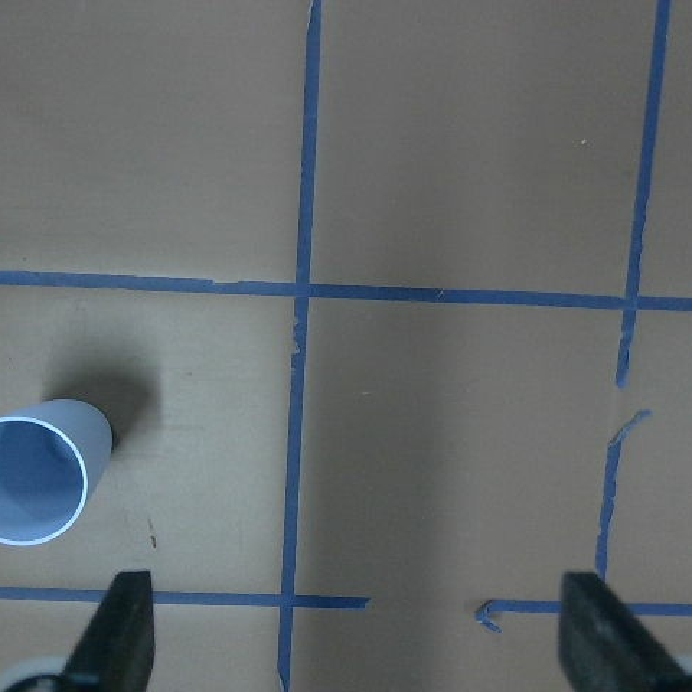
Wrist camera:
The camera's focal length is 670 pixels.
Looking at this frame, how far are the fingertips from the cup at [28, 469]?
363 mm
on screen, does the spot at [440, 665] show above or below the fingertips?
below
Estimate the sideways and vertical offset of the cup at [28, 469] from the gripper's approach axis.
left 202 mm; down 60 mm
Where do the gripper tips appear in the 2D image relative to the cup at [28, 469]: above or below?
below
